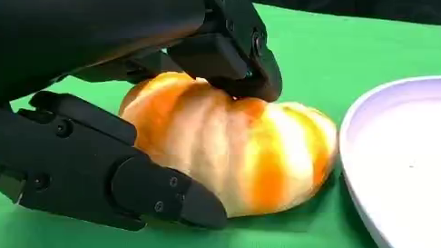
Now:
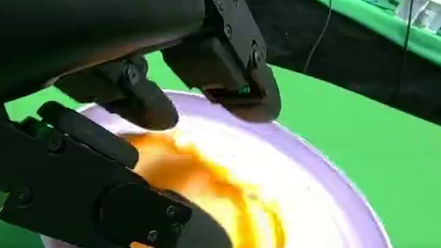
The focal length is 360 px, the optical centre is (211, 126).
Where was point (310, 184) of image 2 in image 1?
out of view
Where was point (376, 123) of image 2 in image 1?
out of view
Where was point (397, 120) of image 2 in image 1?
out of view
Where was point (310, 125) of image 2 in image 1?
out of view
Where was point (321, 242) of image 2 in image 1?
out of view
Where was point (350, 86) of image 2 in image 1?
out of view
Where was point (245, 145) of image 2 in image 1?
out of view
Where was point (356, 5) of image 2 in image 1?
out of view
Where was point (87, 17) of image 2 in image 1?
on the gripper
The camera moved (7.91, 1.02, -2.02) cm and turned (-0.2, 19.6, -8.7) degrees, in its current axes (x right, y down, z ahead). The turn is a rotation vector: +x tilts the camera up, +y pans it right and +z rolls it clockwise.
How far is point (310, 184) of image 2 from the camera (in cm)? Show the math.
Same point in image 1: out of view, so can't triangulate
Estimated depth ≈ 25.3 cm
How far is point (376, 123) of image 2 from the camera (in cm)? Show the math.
Same point in image 1: out of view, so can't triangulate
Estimated depth ≈ 42.5 cm
